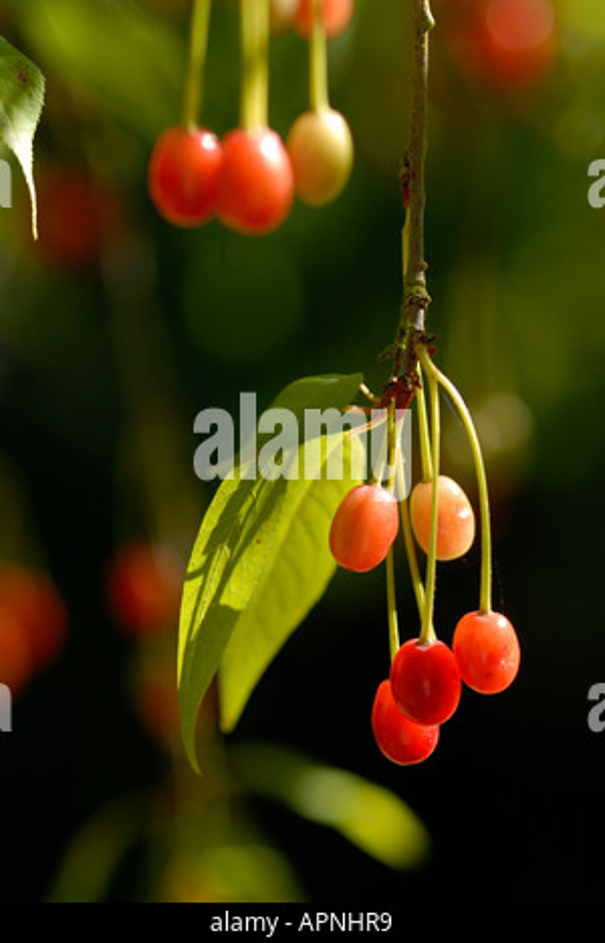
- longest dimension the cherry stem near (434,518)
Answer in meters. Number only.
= 0.032
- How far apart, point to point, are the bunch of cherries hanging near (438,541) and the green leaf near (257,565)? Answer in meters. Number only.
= 0.025
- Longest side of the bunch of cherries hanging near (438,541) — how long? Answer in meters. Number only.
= 0.050
